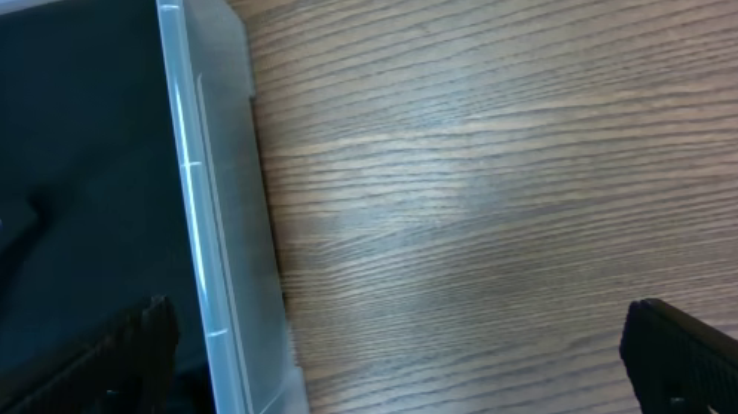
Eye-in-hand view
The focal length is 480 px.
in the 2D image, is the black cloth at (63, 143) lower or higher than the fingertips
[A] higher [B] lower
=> [A] higher
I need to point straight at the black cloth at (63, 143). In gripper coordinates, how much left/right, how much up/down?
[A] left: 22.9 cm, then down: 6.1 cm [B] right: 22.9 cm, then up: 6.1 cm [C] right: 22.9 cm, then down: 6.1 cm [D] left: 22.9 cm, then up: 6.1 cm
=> [A] left: 22.9 cm, then down: 6.1 cm
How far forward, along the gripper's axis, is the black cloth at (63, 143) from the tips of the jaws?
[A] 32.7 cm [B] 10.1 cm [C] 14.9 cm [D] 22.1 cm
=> [D] 22.1 cm
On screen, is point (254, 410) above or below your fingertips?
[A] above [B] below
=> [B] below
